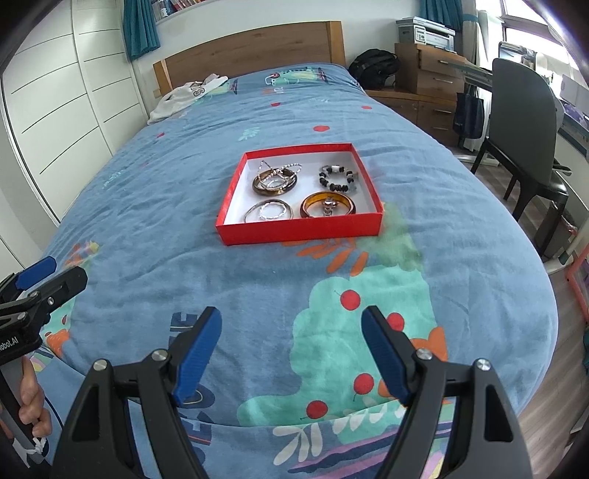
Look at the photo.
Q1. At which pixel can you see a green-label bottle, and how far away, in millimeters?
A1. Green-label bottle not visible

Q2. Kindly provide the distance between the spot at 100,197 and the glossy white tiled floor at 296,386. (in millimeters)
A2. No glossy white tiled floor in this image

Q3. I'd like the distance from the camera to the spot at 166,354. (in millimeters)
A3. 69 mm

